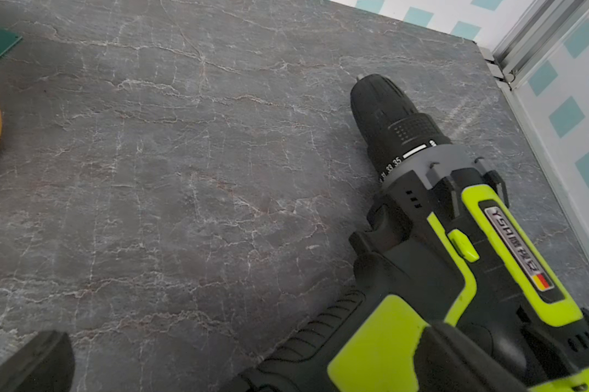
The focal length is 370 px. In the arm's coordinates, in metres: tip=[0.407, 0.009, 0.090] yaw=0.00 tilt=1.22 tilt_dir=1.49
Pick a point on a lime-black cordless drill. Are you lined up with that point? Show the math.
Lime-black cordless drill: pixel (438, 239)
Going straight down, the gripper lands at: (222, 390)
Offset right in the picture ≈ 0.101 m
Offset up in the picture ≈ 0.064 m
Picture right, in the arm's axes = (cos(yaw), sin(yaw)) = (cos(0.00), sin(0.00)) = (1.000, 0.000)
Picture up, in the arm's axes = (-sin(yaw), cos(yaw)) = (0.000, 1.000)
Move = offset right * picture right + offset up * picture up = 0.101 * (1.000, 0.000) + 0.064 * (0.000, 1.000) = (0.101, 0.064) m
Goal = tip + move = (0.407, 0.009) + (0.101, 0.064) = (0.508, 0.073) m
Length of the move = sqrt(0.101^2 + 0.064^2) = 0.120 m
Lined up (within 0.02 m)? 0.120 >= 0.02, so no
